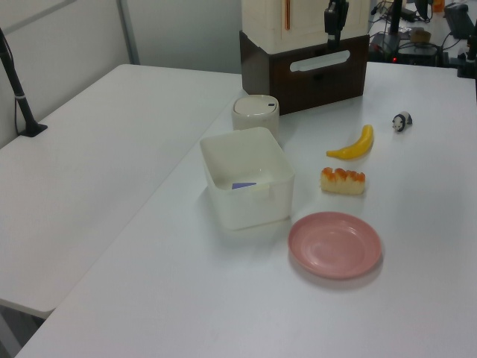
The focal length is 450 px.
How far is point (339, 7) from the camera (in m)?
1.06
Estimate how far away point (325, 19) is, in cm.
104.8
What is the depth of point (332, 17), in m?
1.04
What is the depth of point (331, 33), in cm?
107.8
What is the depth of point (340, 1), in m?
1.05
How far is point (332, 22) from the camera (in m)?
1.05
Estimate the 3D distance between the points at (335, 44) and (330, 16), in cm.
8.5
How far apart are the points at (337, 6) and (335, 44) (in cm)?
9.3
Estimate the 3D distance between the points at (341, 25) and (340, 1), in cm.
7.1
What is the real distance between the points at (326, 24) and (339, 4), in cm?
5.3
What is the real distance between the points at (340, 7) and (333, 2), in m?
0.03
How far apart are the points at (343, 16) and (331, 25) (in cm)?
6.5
